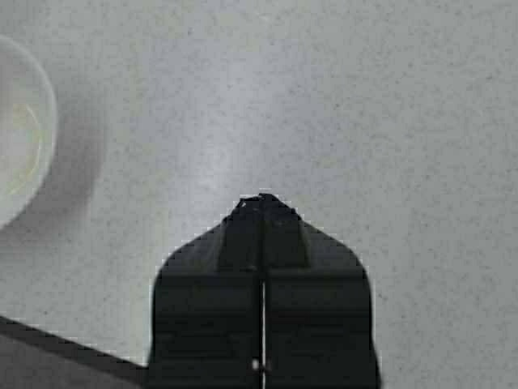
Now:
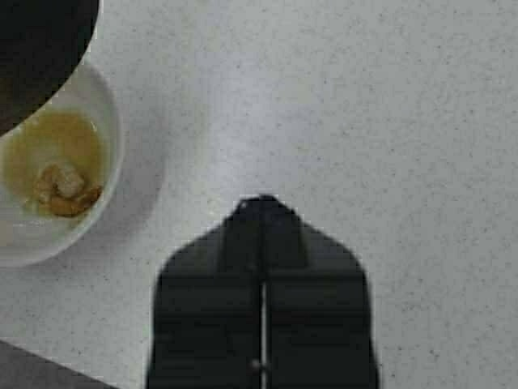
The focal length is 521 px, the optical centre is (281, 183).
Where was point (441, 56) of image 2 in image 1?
[383, 14]
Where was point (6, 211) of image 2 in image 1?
out of view
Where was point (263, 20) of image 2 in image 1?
out of view
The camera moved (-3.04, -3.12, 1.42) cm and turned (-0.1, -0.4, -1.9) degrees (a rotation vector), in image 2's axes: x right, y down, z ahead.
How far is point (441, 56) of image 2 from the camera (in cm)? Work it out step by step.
In image 1: (383, 14)
Lens distortion: small
With the camera's turn undone = (383, 14) rotated by (0.1, 0.4, 1.9) degrees = (392, 16)
Disparity in x = 392 − 441 = -49 px
Pixels from centre = 392 − 281 = 111 px
Depth = (focal length × move right − pixels from centre × move ahead) / disparity = (521 × (-3.04) − 111 × 1.42) / (-49) = (-1583.84 − 157.62) / (-49) = -1741.46 / (-49) = 35.5 cm
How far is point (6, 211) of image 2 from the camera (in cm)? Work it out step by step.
In image 1: out of view, so can't triangulate
Depth by eye ≈ 36.3 cm
